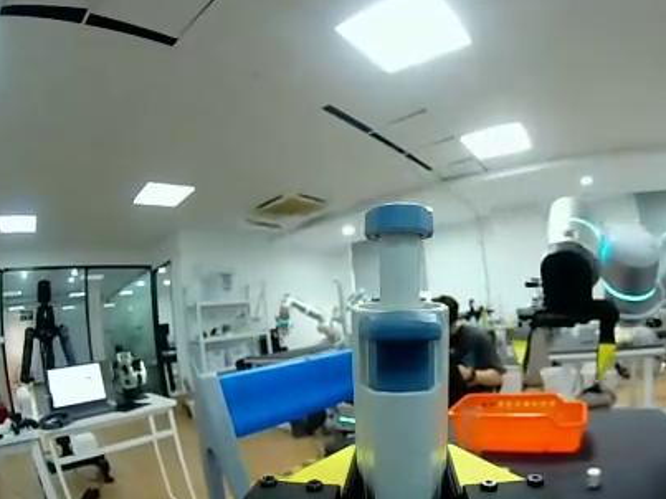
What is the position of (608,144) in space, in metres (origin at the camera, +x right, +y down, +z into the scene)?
(2.839, -1.325, 2.822)

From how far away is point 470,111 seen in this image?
2.618m

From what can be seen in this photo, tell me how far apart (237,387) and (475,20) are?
2154 millimetres

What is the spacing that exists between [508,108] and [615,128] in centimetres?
123.9

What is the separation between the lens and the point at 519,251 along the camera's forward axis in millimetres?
4767

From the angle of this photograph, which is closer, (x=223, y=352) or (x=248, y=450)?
(x=248, y=450)

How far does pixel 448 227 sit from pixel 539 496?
19.172ft

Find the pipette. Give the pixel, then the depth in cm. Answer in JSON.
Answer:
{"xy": [402, 433], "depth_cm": 7.1}

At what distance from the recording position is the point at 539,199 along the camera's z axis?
4.526 meters

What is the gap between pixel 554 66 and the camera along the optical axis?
1887mm

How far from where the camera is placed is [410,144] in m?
3.237

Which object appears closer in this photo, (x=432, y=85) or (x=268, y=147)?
(x=432, y=85)

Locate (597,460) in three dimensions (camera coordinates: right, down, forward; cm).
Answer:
(46.6, 36.4, 40.9)

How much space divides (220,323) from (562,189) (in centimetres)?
515.2

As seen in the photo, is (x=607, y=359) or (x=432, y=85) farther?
(x=432, y=85)

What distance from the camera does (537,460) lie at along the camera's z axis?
1.582 feet

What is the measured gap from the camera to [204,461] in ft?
1.092

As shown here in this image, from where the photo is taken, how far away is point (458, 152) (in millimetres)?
3411
